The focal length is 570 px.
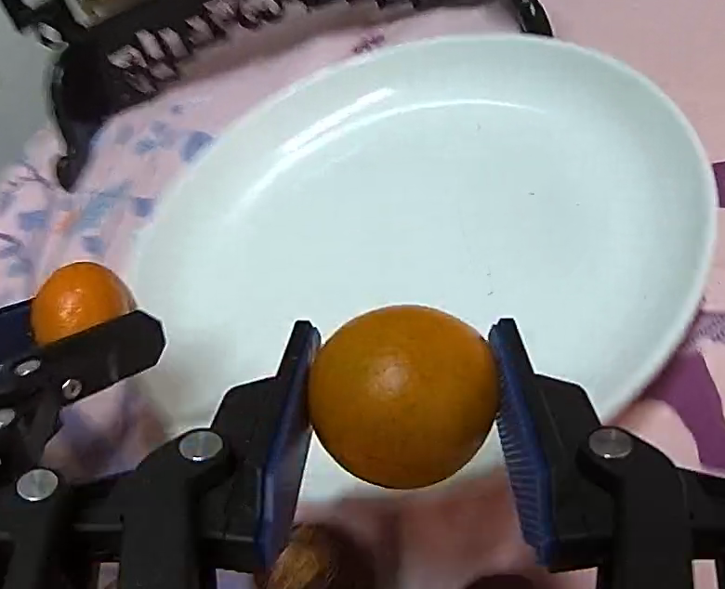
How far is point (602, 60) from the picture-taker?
238mm

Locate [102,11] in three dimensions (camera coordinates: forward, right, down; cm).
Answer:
(122.3, -68.4, -68.6)

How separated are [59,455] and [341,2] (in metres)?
0.352

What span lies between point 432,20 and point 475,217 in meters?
0.210

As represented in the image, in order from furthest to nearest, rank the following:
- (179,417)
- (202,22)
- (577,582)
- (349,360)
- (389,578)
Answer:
(202,22)
(179,417)
(389,578)
(577,582)
(349,360)

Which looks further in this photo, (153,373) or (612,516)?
(153,373)

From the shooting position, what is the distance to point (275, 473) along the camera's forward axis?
0.081 meters

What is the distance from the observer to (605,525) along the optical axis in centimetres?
6.7

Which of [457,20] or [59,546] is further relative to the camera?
[457,20]

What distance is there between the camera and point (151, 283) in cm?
25.9

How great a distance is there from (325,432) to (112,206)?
32.0cm

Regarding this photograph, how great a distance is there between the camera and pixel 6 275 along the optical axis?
37.4cm

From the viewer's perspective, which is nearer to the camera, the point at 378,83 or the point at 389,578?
the point at 389,578

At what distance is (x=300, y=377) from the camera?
10.7cm

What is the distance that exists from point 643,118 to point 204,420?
0.714 feet

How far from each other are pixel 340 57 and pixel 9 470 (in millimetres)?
362

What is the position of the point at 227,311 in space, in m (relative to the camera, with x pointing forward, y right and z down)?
(0.263, -0.063, 0.009)

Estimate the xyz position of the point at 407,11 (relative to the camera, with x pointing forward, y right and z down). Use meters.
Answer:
(0.394, 0.032, -0.213)

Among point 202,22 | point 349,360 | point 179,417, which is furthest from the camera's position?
point 202,22

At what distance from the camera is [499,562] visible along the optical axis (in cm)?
16.4

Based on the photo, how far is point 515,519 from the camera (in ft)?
0.559

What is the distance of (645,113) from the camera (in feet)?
0.713

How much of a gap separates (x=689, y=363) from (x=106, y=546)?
184mm
